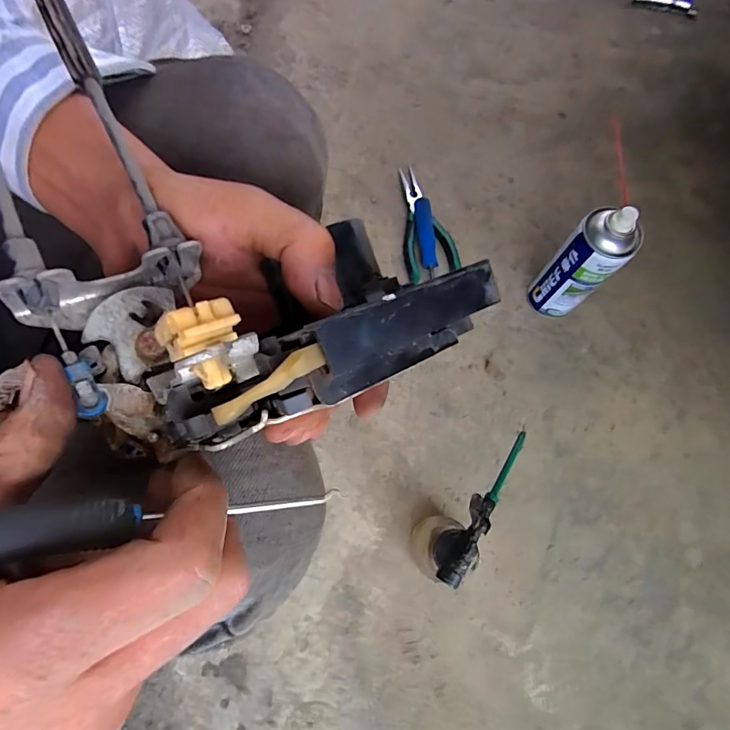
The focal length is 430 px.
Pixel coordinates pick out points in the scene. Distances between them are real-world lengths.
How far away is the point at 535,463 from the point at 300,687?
1.219ft

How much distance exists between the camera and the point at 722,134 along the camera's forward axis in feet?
2.246

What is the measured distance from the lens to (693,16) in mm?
762

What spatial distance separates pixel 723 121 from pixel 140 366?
36.59 inches

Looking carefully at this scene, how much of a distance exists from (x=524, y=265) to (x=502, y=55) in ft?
1.319

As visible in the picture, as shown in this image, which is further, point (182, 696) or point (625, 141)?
point (625, 141)

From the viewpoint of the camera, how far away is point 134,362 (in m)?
0.160

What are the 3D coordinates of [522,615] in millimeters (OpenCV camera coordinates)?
(179, 284, 488)

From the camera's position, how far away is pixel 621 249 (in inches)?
17.71

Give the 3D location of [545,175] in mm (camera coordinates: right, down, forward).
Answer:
(283, -297, 676)

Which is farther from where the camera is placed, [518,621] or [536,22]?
[536,22]

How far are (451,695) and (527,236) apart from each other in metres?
0.594

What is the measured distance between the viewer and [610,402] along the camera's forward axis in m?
0.550

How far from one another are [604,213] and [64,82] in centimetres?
46.9

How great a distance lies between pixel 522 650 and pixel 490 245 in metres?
0.518

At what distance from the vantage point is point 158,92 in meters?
0.232

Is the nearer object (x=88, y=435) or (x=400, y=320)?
(x=400, y=320)

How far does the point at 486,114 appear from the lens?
0.710m

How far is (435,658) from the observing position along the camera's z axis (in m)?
0.481

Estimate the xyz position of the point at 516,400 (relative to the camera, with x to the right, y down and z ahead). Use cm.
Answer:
(19.6, 4.6, 55.8)

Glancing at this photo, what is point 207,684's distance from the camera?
47.3 centimetres

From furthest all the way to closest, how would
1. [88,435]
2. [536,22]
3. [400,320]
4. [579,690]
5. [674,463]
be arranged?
[536,22], [674,463], [579,690], [88,435], [400,320]

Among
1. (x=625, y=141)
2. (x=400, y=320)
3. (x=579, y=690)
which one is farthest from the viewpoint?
(x=625, y=141)
